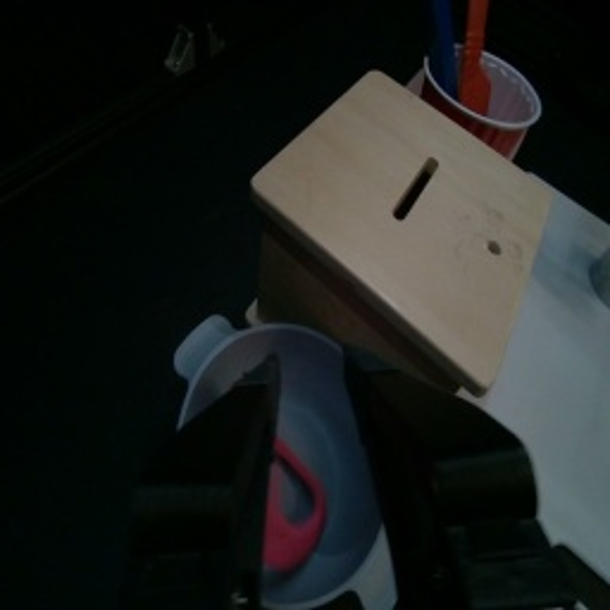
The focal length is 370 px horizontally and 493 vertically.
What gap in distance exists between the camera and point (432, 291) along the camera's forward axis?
195mm

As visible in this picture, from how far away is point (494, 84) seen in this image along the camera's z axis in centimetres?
33.3

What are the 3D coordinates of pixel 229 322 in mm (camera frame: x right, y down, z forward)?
(-59, 10, 292)

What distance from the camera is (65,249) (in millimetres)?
299

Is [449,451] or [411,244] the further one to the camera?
[411,244]

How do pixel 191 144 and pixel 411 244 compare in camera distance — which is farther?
pixel 191 144

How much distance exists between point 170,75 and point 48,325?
238 mm

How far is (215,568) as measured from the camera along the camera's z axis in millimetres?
68

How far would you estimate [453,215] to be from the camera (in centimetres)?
22.2

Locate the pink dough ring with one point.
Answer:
[299,499]

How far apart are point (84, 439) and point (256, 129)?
11.05 inches

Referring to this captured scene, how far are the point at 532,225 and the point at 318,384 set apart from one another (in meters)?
0.157

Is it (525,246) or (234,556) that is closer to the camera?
(234,556)

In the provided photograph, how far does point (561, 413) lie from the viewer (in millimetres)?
298

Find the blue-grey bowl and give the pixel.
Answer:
(227,380)

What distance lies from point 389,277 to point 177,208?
221 mm

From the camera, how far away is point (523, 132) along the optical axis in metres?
0.278

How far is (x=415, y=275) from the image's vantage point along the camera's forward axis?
19.8 cm

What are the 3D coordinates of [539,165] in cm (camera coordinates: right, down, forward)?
(29.3, -13.1, 46.0)

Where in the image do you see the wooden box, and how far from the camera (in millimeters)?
[394, 218], 214 millimeters
